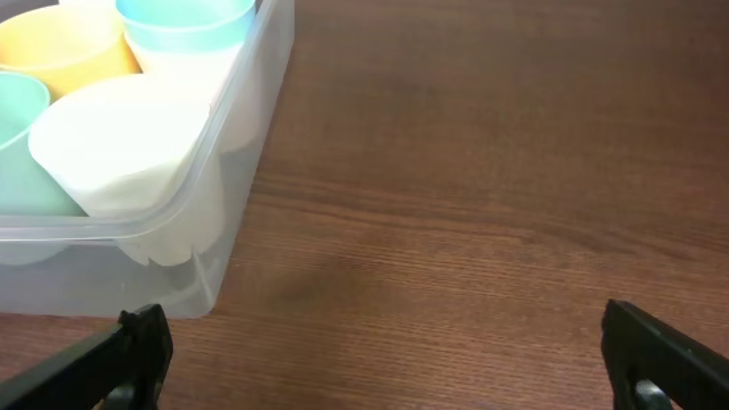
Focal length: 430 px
relative position of the yellow bowl at (58,44) wrt fingertips in gripper coords 20.4 cm left, 3.2 cm up and 20.6 cm forward in the hand's frame.
Fingertips to the teal bowl at (185,11), what's the distance? Approximately 24.6 cm.
I need the approach-axis distance from the fingertips to the container at (44,265). Around 8.0 cm to go.
What side-to-side motion aligns the claw with the container at (44,265)? Estimate: 14.7 cm left.
